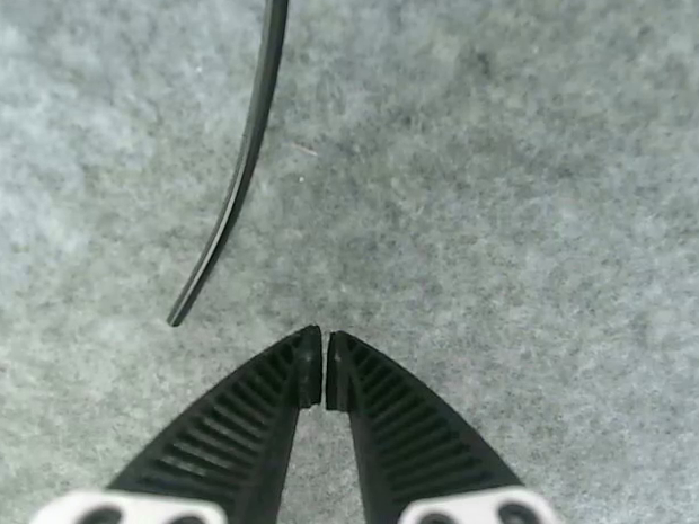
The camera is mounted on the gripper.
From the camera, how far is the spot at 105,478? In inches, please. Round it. around 6 inches
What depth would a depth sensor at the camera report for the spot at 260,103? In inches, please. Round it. around 4 inches
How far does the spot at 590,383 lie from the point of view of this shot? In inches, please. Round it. around 5 inches
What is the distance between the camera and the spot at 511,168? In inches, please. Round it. around 5 inches
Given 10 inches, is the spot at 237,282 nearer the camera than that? yes
